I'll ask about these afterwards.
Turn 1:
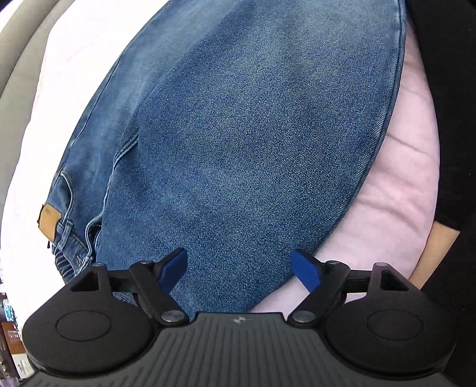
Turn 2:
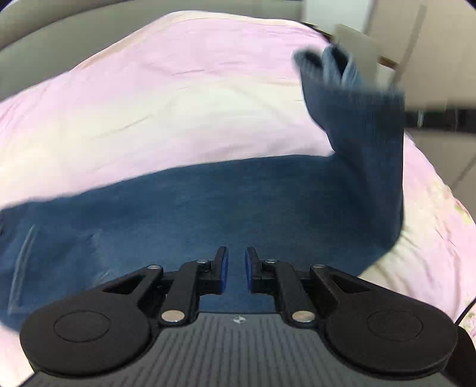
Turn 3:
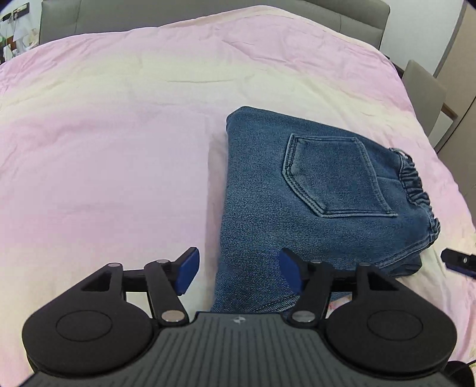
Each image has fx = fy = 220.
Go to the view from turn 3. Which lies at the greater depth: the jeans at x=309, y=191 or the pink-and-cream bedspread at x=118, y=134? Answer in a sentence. The pink-and-cream bedspread sits farther back.
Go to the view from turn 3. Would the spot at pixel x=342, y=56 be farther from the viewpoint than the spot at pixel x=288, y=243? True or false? true
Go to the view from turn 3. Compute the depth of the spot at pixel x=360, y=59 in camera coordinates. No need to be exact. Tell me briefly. About 649 mm.
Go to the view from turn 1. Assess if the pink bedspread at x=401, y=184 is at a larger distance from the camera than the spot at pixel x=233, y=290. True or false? false
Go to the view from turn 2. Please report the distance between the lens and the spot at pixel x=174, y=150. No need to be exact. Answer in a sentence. It's 330 mm away.
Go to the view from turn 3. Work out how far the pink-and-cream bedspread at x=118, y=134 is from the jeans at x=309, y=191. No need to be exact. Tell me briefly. Approximately 273 mm.
